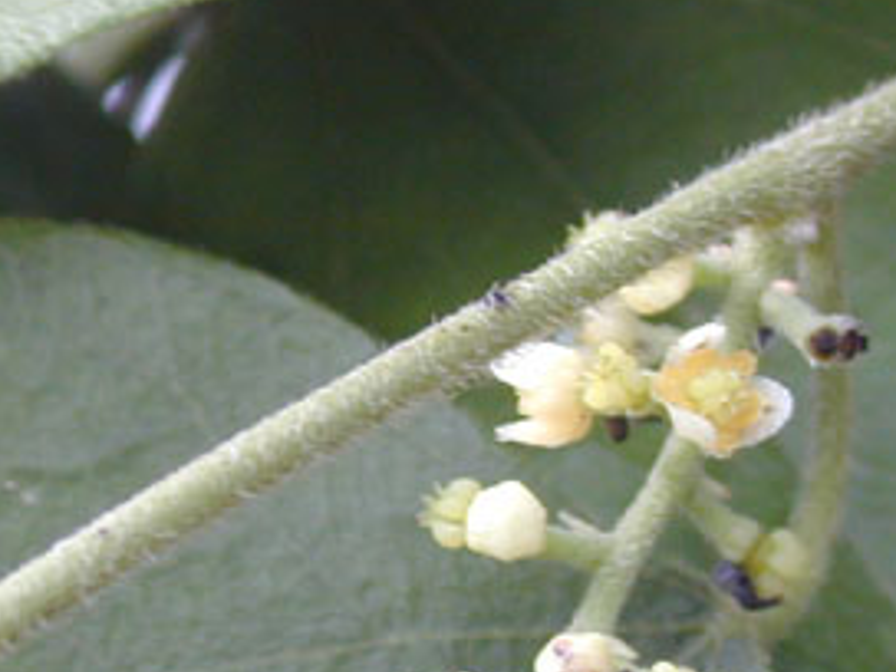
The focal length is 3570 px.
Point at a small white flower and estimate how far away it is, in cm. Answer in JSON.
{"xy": [719, 393], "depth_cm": 10.6}
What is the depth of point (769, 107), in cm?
13.3
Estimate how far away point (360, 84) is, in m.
0.137
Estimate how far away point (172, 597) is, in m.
0.114
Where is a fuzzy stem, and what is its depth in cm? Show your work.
Location: (821, 452)
Opposite edges: (785, 637), (835, 222)
Apparent size = √((835 - 785)² + (637 - 222)²) = 418 px
Actual size ≈ 1.3 cm
Depth = focal length × actual size / apparent size = 3570 × 1.3 / 418 = 11.1 cm
